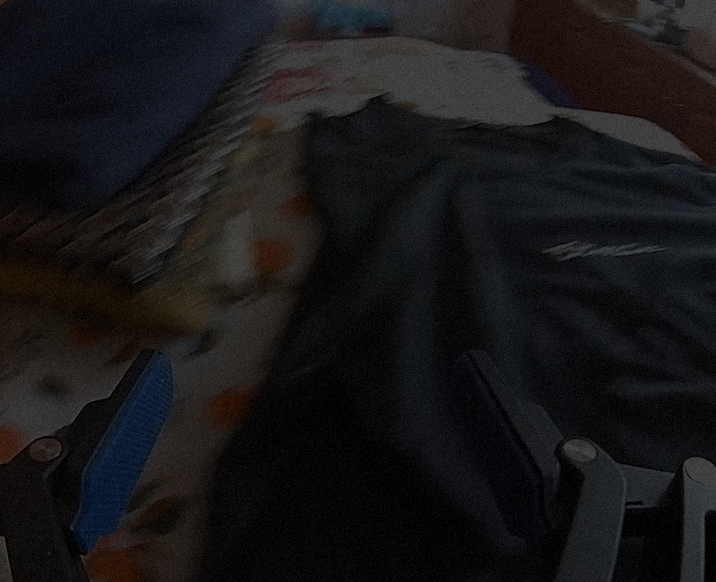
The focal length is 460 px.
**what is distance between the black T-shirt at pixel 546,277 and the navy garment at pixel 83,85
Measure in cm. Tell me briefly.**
roughly 26.7 cm

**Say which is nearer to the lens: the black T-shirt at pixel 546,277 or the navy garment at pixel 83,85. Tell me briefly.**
The navy garment, by the look of it.

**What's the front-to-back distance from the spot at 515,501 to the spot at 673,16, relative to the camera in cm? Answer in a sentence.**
It's 117.7 cm farther away.

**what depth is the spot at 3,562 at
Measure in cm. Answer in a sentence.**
Its depth is about 10.6 cm.

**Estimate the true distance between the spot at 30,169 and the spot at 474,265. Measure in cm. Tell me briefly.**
Close to 22.1 cm.

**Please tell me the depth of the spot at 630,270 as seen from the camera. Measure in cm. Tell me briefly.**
Roughly 26.6 cm.

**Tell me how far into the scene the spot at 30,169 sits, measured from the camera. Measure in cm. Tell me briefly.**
15.2 cm.

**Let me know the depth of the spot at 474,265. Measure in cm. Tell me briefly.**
Looks like 23.8 cm.

